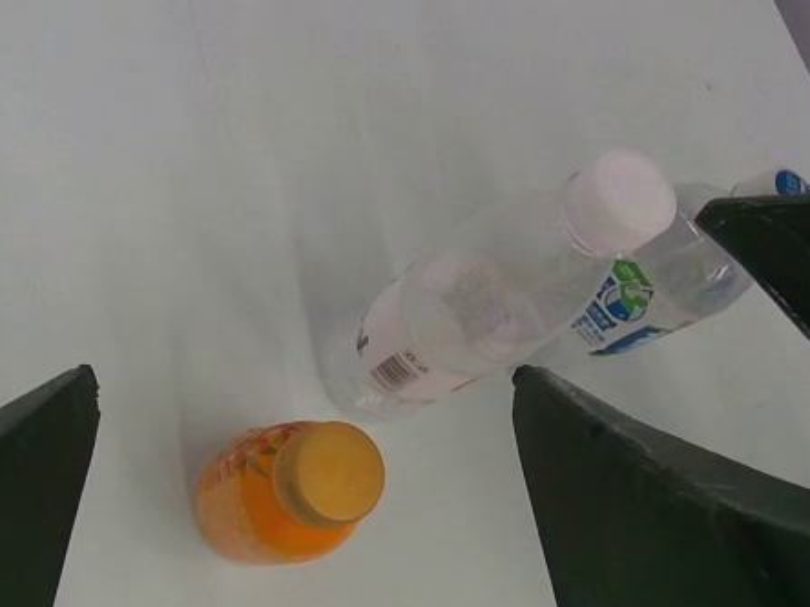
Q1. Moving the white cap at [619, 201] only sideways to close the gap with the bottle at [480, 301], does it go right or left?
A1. Left.

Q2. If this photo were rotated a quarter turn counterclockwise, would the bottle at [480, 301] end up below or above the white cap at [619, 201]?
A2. Below.

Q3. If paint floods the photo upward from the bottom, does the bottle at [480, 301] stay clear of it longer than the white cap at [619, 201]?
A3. No.

